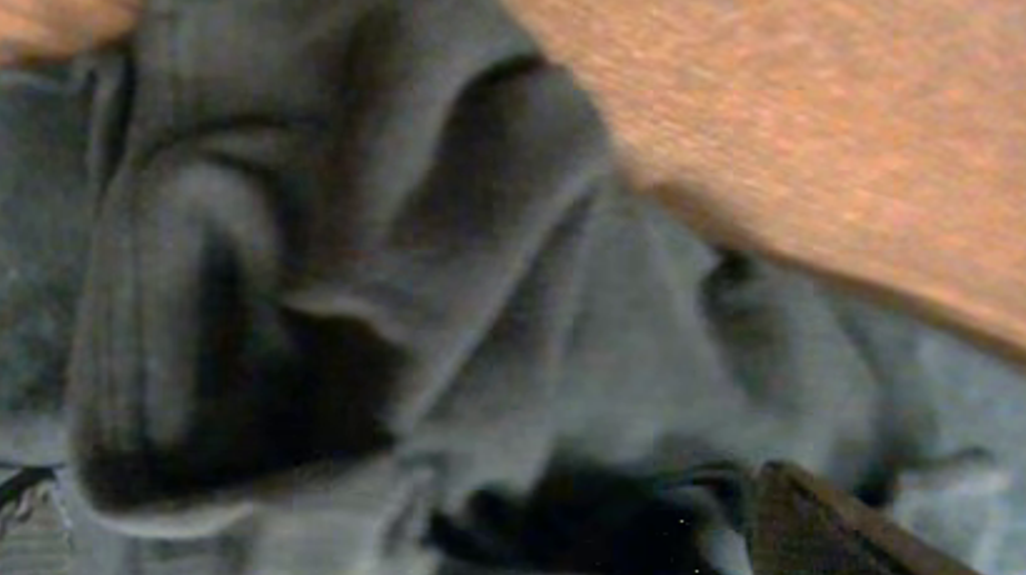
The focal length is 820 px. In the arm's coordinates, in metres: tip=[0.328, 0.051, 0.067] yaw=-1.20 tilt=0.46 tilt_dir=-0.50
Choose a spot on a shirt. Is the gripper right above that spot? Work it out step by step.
Shirt: at (339, 273)
Going straight down, the gripper lands at: (291, 346)
Gap right in the picture ≈ 0.008 m
Gap up in the picture ≈ 0.015 m
Picture right, in the arm's axes = (cos(yaw), sin(yaw)) = (cos(-1.20), sin(-1.20)) = (0.362, -0.932)
Picture up, in the arm's axes = (-sin(yaw), cos(yaw)) = (0.932, 0.362)
Move = gap right × picture right + gap up × picture up = 0.008 × (0.362, -0.932) + 0.015 × (0.932, 0.362) = (0.017, -0.002) m
Target = tip + move = (0.328, 0.051) + (0.017, -0.002) = (0.345, 0.049) m
Distance to move = √(0.017² + (-0.002)²) = 0.017 m
Lined up (within 0.02 m)? 0.017 < 0.02, so yes
